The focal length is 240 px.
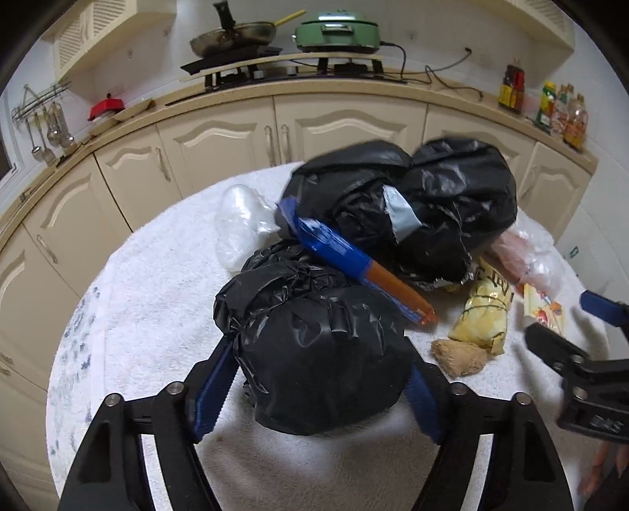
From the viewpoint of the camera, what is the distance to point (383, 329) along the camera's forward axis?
0.09 m

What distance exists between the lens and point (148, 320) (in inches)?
6.51

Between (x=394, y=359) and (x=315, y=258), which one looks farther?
(x=315, y=258)

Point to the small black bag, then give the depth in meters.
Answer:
(314, 346), 0.080 meters

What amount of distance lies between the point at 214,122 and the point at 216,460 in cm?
68.3

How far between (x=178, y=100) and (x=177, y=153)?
177 millimetres

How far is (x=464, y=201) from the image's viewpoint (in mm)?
111

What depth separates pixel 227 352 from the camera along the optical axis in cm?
9.8

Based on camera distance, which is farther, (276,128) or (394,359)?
(276,128)

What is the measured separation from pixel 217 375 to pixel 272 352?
0.03m

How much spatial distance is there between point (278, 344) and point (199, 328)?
103 millimetres

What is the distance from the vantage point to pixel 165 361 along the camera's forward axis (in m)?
0.14

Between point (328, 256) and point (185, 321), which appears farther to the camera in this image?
point (185, 321)

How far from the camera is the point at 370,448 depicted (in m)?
0.11

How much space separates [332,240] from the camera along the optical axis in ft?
0.38

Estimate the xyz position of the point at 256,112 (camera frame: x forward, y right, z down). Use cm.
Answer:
(50.2, -14.2, -39.8)

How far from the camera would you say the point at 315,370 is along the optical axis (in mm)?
81

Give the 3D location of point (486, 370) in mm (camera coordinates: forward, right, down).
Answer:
(126, 114, 64)
